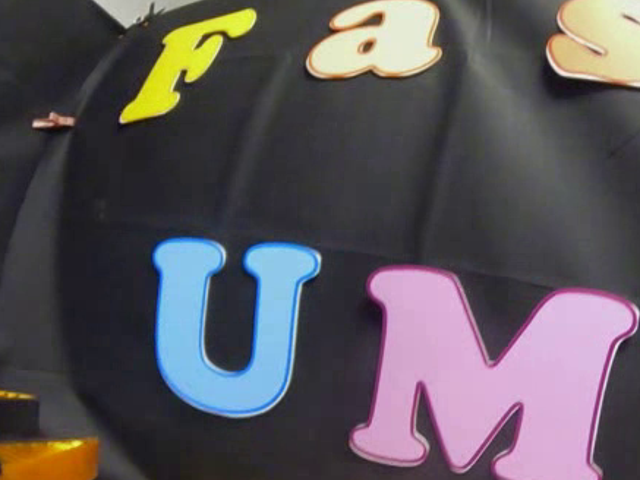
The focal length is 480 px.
Based on this photo, what's the distance between the spot at 309,56 and the spot at 302,195? (in centimeters) Round it. Write numbers in words.
Twenty-eight centimetres.
What is the distance between the camera and the spot at 350,281? (in centimeters) Round it. Write numbers in words.
Sixty-two centimetres.
How far does the spot at 302,195 lie from the point of view of this shot? (in centimeters) Round it. Write numbers in words.
Sixty-eight centimetres.
what is distance of the spot at 153,460 to the camera
(in centimeters) Round it. Write numbers in words.
Seventy-seven centimetres.
what depth is the spot at 517,107 at
(in centimeters) Round it. Write numbers in words.
Fifty-five centimetres.
closer to camera: the spot at 309,56 or the spot at 365,270?
The spot at 365,270.
What's the depth to the spot at 636,188? (in centimeters) Round it. Write numbers in words.
Forty-seven centimetres.
I'm wondering how far the spot at 517,107 is from the spot at 636,188. (in centimeters) Round it. Write numbers in words.
Nineteen centimetres.
